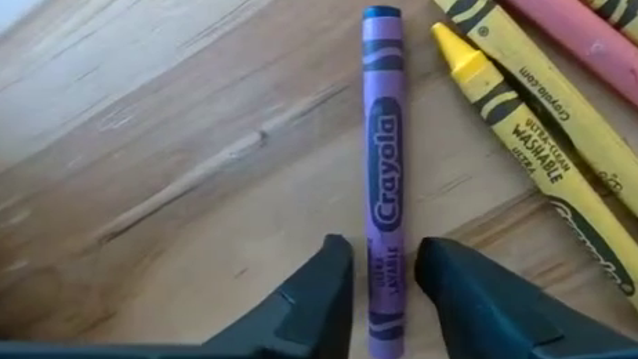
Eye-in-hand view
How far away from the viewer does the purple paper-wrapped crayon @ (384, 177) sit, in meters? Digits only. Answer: 0.094
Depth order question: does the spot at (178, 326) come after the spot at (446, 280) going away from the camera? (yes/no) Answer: Yes.
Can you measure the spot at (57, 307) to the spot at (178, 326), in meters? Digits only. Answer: 0.034
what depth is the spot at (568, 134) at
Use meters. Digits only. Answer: 0.087
